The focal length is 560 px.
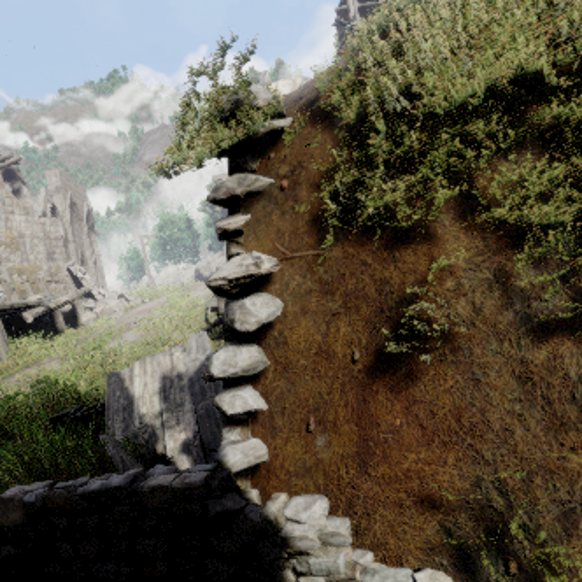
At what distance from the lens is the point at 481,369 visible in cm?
279

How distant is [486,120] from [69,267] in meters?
28.0

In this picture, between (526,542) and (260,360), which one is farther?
(260,360)

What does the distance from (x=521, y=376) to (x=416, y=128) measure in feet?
4.65

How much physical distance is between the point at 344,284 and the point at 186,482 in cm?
142

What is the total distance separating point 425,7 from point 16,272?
2847cm

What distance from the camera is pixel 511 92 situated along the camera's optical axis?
3.01 m

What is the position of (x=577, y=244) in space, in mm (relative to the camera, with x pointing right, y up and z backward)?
(1288, 185, -2768)

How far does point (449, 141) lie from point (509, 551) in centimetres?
205

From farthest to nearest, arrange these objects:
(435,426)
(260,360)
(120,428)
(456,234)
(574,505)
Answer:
(120,428), (260,360), (456,234), (435,426), (574,505)

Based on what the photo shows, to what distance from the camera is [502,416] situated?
8.85ft

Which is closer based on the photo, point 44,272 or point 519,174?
point 519,174

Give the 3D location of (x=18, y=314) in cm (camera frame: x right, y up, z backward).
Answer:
(-886, -78, -1745)

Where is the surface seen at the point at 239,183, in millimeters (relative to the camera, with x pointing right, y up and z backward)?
(-321, 614, -3428)

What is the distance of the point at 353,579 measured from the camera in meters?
2.78

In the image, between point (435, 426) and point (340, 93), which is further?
point (340, 93)

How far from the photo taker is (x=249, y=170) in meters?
3.54

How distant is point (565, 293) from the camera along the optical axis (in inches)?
107

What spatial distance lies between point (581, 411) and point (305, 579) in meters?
1.58

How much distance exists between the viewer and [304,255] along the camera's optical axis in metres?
3.37

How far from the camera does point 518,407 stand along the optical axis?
268 centimetres

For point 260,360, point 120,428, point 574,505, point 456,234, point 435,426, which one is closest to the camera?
point 574,505

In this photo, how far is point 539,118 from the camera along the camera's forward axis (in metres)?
3.00
